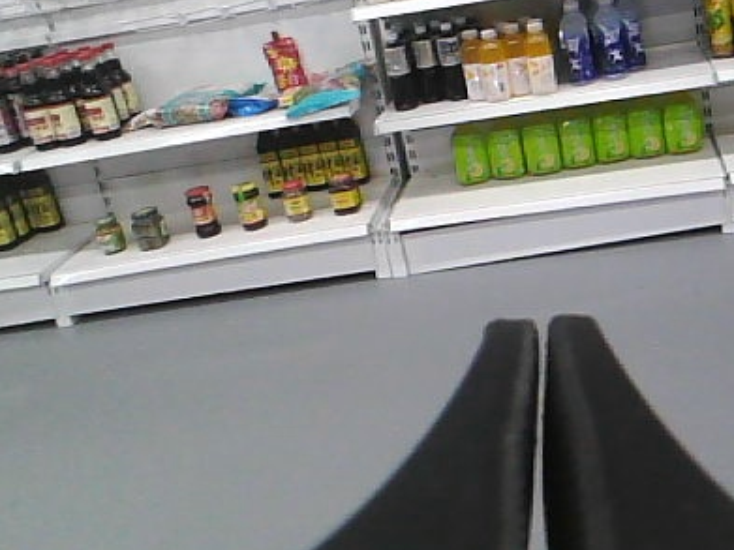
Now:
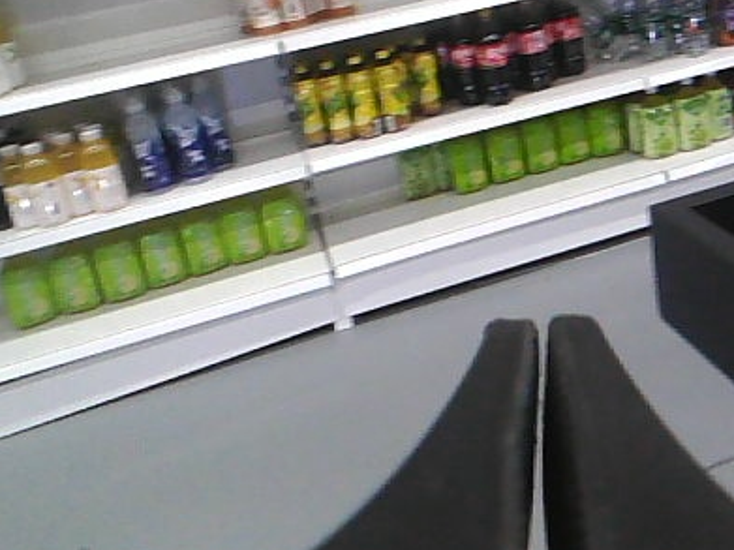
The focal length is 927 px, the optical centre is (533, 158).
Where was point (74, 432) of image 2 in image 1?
[494, 277]
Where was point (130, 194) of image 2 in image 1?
[559, 82]
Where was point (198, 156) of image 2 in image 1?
[617, 55]
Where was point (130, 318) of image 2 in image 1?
[546, 190]
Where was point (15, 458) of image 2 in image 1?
[450, 289]
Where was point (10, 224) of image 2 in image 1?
[465, 95]
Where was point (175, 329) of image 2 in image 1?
[582, 206]
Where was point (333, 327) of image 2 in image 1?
[719, 229]
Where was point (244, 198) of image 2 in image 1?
[652, 98]
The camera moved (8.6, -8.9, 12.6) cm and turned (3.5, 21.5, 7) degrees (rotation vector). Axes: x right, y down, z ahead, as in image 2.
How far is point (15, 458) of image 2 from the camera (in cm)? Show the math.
In image 1: (450, 289)
Lens distortion: too large to triangulate
Estimated depth ≈ 204.1 cm
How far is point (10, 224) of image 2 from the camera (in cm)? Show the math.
In image 1: (465, 95)
Lens distortion: too large to triangulate
Estimated depth ≈ 218.1 cm
